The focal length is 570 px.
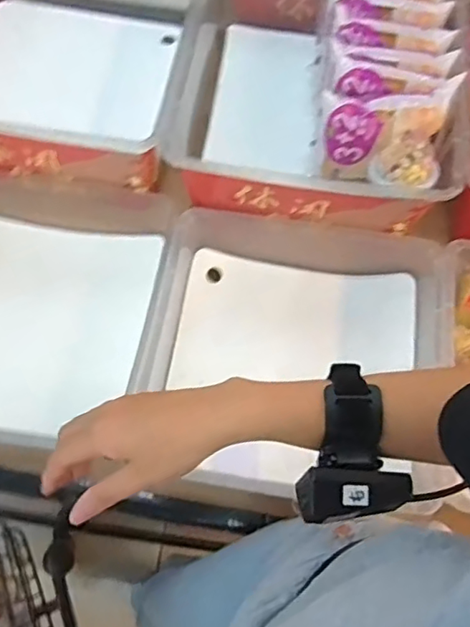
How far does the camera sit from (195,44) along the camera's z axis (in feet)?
2.181

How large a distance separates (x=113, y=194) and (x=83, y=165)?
0.052 metres

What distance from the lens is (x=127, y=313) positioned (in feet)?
2.531

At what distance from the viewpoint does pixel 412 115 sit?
1.913 ft

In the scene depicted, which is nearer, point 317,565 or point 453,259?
point 317,565

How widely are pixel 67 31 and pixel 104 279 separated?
32.5cm

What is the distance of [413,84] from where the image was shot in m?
0.600

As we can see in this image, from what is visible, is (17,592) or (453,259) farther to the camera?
(17,592)

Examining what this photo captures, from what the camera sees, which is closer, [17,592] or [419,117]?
[419,117]

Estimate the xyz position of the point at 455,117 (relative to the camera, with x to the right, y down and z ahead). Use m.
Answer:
(0.231, -0.205, 0.614)

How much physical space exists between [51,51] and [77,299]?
32.0 centimetres

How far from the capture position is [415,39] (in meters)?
0.643

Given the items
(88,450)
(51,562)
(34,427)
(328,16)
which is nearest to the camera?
(88,450)

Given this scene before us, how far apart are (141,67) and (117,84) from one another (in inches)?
1.50

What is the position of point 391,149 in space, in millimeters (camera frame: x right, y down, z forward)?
(158, -165, 589)

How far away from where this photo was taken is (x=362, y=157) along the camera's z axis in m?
0.608

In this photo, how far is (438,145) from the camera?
628mm

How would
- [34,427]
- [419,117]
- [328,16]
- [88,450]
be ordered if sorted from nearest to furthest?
[88,450], [419,117], [328,16], [34,427]

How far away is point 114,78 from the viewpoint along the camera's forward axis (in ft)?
2.483

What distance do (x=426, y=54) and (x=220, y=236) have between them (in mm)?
336

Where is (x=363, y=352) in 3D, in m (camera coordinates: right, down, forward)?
(0.142, 0.044, 0.634)

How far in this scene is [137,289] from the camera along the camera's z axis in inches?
30.30

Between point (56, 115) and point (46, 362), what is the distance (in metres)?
0.316
